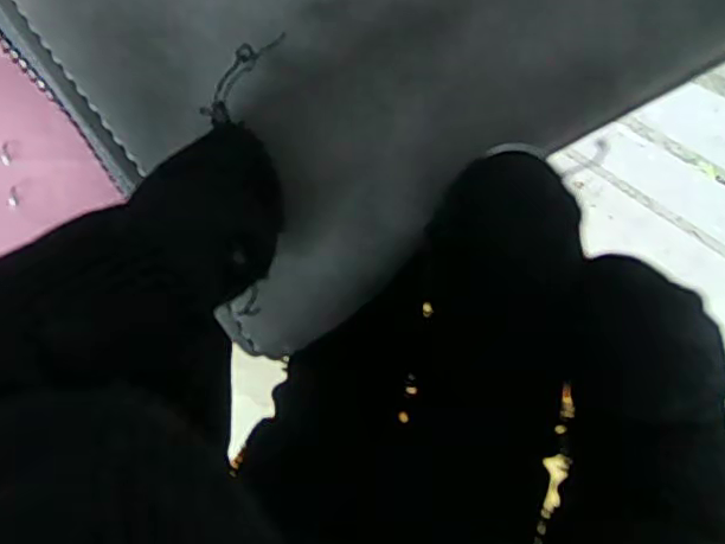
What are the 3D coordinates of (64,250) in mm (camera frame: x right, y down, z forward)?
(-36, -3, 72)

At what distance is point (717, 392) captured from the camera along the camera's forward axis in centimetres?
10.3

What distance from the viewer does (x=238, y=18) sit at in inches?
4.50

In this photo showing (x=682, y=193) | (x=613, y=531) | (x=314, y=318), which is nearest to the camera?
(x=613, y=531)

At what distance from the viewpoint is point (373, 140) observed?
0.409ft

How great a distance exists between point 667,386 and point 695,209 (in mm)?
225

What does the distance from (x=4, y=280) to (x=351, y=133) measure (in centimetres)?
7.3

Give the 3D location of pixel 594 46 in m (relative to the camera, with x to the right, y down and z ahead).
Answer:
(0.041, -0.041, 0.125)

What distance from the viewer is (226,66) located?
118mm

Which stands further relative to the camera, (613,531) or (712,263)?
(712,263)

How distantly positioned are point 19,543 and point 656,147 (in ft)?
0.957

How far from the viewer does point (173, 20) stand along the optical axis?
0.113 metres

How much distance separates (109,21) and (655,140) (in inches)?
9.41

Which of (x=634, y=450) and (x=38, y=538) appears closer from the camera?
(x=38, y=538)

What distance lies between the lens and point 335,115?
0.402 feet

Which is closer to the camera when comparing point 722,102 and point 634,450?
point 634,450

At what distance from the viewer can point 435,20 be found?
4.65 inches

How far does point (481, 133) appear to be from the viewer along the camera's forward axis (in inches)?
5.03

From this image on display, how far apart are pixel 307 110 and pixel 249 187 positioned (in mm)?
31

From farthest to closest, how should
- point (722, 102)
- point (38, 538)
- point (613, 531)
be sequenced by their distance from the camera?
point (722, 102) → point (613, 531) → point (38, 538)

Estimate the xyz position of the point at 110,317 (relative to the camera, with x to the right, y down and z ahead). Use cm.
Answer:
(-2.9, 0.5, 7.0)

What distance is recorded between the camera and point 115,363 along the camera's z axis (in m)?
0.069
